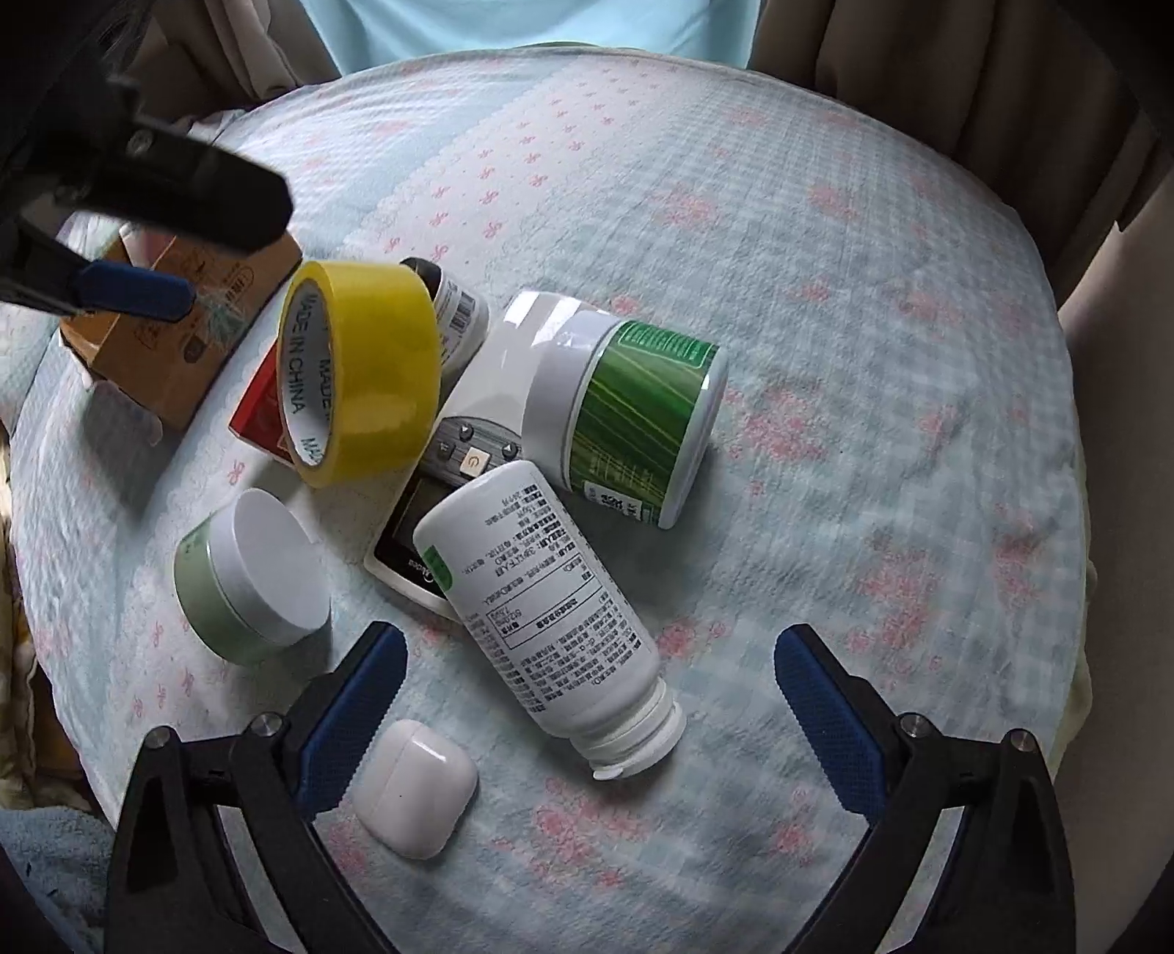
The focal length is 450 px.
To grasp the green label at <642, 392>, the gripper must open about 3.2 cm.
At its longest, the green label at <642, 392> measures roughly 6.1 cm.
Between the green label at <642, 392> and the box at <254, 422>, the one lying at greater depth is the box.
